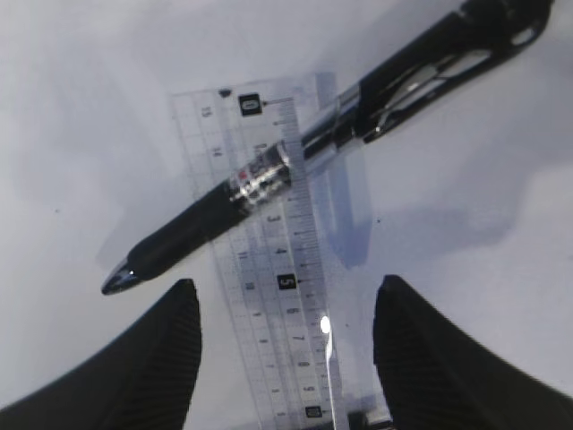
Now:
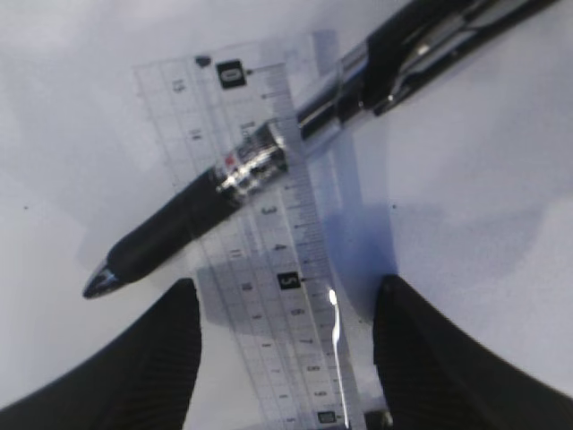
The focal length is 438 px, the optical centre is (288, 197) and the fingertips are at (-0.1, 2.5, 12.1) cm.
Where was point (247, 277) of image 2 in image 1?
[251, 277]
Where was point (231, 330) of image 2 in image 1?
[232, 326]
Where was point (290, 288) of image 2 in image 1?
[288, 289]
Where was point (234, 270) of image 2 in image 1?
[239, 271]
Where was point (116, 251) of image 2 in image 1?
[136, 251]
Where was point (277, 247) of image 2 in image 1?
[278, 251]
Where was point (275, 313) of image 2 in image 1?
[273, 312]
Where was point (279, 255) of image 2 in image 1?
[280, 258]
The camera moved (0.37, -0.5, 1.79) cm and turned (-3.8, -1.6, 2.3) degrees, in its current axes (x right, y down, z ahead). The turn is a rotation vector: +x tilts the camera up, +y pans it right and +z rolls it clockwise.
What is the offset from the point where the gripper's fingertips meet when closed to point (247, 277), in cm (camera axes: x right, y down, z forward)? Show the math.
In image 1: (251, 277)
Lens distortion: small
With the camera's turn undone = (251, 277) rotated by (3.8, 1.6, -2.3) degrees = (266, 248)
Shift in y = 248 - 277 = -29 px
Pixels from centre = 248 - 197 = 51 px
Depth = (focal length * move down - pixels from centre * move ahead) / shift = (438 * (-0.5) - 51 * 1.79) / (-29) = (-219 - 91.29) / (-29) = -310.29 / (-29) = 10.7 cm
Right of the camera = (x - centre x) * depth / focal length = (247 - 288) * 10.7 / 438 = -1.0 cm
Down from the camera = (y - centre y) * depth / focal length = (277 - 197) * 10.7 / 438 = 2.0 cm
From the fingertips = (right, down, depth) - fingertips = (-1.0, 2.0, 10.7) - (-0.1, 2.5, 12.1) = (-0.9, -0.5, -1.4) cm
Between the fingers? maybe
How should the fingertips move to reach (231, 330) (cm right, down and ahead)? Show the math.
In image 1: (232, 326)
Lens distortion: small
With the camera's turn undone = (232, 326) rotated by (3.8, 1.6, -2.3) degrees = (250, 297)
Shift in y = 297 - 330 = -33 px
Pixels from centre = 297 - 197 = 100 px
Depth = (focal length * move down - pixels from centre * move ahead) / shift = (438 * (-0.5) - 100 * 1.79) / (-33) = (-219 - 179) / (-33) = -398 / (-33) = 12.1 cm
Right of the camera = (x - centre x) * depth / focal length = (231 - 288) * 12.1 / 438 = -1.6 cm
Down from the camera = (y - centre y) * depth / focal length = (330 - 197) * 12.1 / 438 = 3.7 cm
From the fingertips = (right, down, depth) - fingertips = (-1.6, 3.7, 12.1) - (-0.1, 2.5, 12.1) = (-1.5, 1.2, 0.0) cm
Between the fingers? yes
